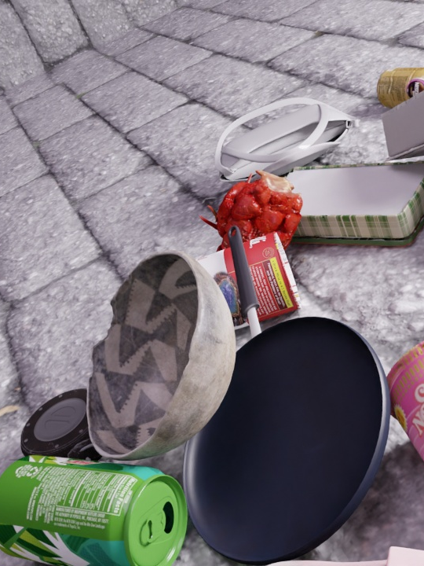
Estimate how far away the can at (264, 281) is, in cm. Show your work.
Opposite edges: (198, 262), (278, 235)
Actual size ≈ 8.9 cm
Apparent size = √((278 − 198)² + (262 − 235)²) = 84 px
Focal length ≈ 720 px
Depth = focal length × actual size / apparent size = 720 × 8.9 / 84 = 76.3 cm
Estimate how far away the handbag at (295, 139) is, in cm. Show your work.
Opposite edges: (221, 177), (352, 115)
Actual size ≈ 19.5 cm
Apparent size = √((352 − 221)² + (177 − 115)²) = 145 px
Depth = focal length × actual size / apparent size = 720 × 19.5 / 145 = 96.8 cm
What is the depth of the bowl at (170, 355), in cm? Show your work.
Opposite edges: (177, 252), (148, 457)
Actual size ≈ 17.6 cm
Apparent size = √((177 − 148)² + (457 − 252)²) = 207 px
Depth = focal length × actual size / apparent size = 720 × 17.6 / 207 = 61.2 cm
